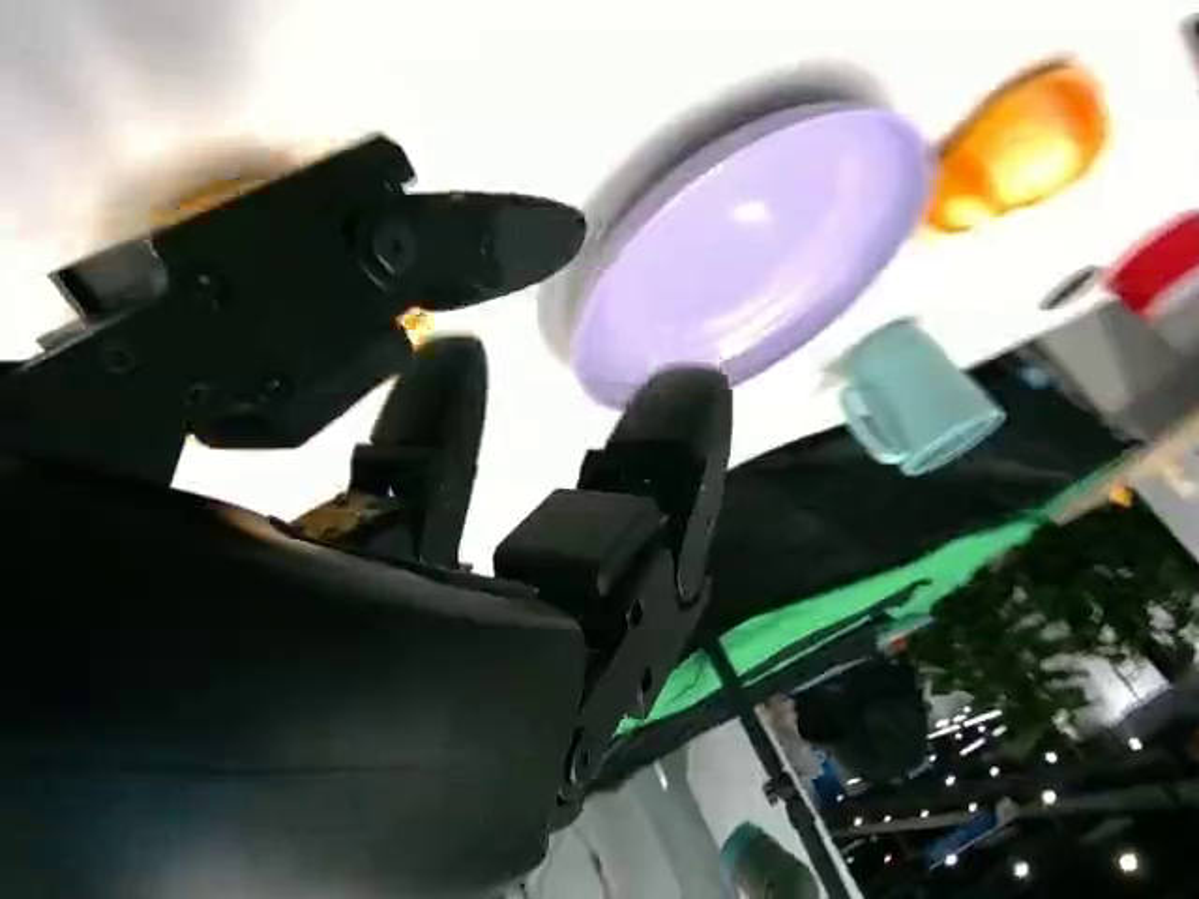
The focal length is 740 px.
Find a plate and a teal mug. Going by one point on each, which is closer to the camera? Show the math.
Plate: pixel (752, 242), depth ≈ 36.4 cm
Teal mug: pixel (907, 394), depth ≈ 52.7 cm
Compare the depths: 36.4 < 52.7
Closer to the camera: plate
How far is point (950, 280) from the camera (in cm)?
52.4
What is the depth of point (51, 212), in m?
0.197
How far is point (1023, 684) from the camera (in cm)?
391.9
